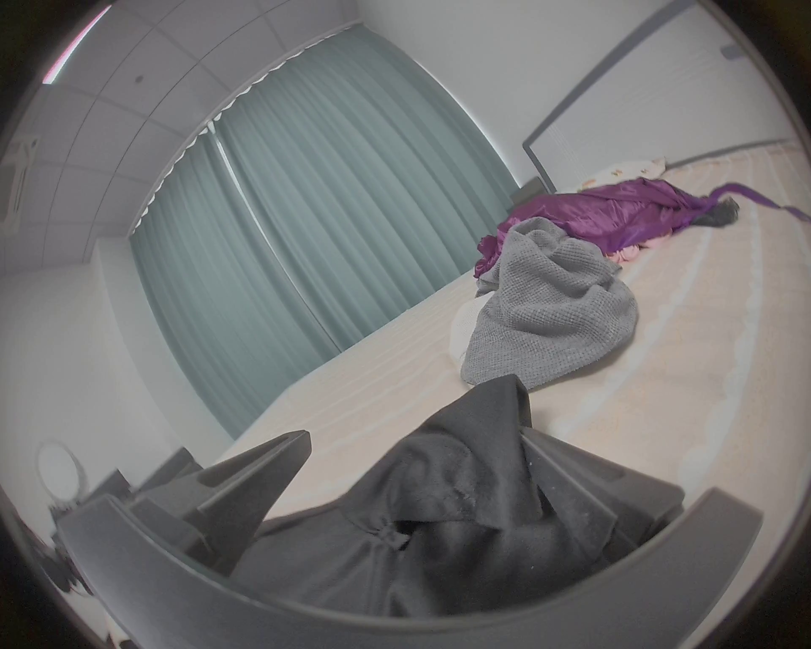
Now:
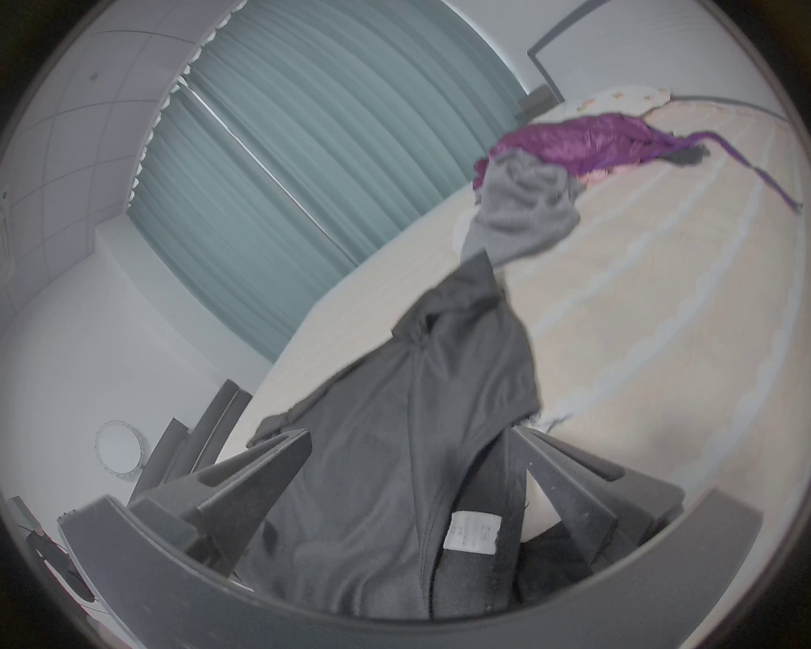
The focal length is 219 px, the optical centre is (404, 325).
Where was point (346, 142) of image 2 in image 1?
[345, 225]
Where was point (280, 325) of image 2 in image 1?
[249, 401]
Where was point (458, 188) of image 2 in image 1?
[451, 280]
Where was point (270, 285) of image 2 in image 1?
[247, 357]
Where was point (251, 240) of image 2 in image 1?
[236, 305]
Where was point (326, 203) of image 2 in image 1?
[317, 283]
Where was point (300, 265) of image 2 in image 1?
[280, 342]
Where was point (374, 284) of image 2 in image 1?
[346, 382]
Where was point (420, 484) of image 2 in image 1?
out of view
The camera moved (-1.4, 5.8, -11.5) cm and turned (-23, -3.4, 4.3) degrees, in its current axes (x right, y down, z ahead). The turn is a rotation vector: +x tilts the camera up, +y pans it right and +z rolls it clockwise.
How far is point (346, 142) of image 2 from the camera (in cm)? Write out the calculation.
Match in image 1: (345, 225)
Lens distortion: too large to triangulate
Depth: about 112.0 cm
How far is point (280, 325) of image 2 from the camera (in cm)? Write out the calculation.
Match in image 1: (249, 401)
Lens distortion: too large to triangulate
Depth: about 195.3 cm
